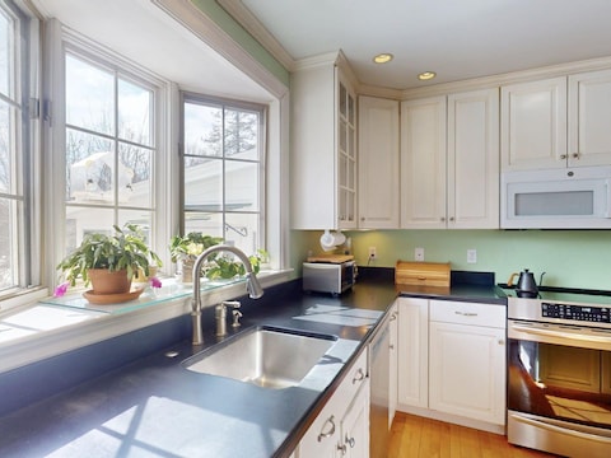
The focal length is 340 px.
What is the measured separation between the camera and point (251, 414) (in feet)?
2.63

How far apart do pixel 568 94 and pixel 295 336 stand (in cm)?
237

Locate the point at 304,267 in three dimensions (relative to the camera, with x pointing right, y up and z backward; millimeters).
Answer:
(-14, -263, -2288)

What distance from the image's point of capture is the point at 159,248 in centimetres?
168

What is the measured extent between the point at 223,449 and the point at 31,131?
1163 millimetres

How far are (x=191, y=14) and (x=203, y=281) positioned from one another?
3.73ft

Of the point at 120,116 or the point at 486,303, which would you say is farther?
the point at 486,303

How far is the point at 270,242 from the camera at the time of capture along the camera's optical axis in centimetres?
215

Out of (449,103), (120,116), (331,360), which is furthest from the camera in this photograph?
(449,103)

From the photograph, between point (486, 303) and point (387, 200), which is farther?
point (387, 200)

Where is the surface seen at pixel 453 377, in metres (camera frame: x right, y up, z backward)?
(0.94, -0.95, -2.23)

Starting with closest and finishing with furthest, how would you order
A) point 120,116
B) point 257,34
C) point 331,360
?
point 331,360
point 120,116
point 257,34

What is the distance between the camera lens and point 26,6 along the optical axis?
1043 mm

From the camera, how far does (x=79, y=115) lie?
1.27 meters

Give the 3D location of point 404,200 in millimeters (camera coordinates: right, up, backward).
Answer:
(757, 223, -2687)

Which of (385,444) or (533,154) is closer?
(385,444)

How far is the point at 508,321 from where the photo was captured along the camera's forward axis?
6.95 feet

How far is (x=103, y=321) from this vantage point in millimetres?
1001

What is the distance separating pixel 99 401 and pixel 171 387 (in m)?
0.18

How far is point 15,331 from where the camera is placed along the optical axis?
81 cm

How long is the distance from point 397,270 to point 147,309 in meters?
2.07

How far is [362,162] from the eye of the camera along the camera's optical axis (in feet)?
8.68

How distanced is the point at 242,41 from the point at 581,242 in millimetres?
2631
